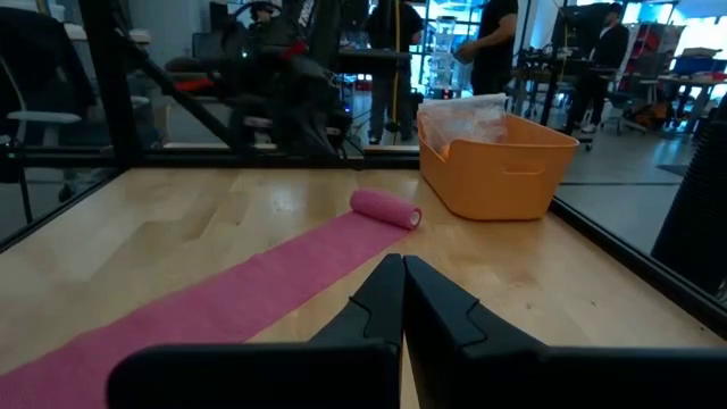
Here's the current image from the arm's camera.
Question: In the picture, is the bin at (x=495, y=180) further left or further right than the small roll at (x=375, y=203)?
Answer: right

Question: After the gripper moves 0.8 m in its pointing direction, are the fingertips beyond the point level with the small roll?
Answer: yes

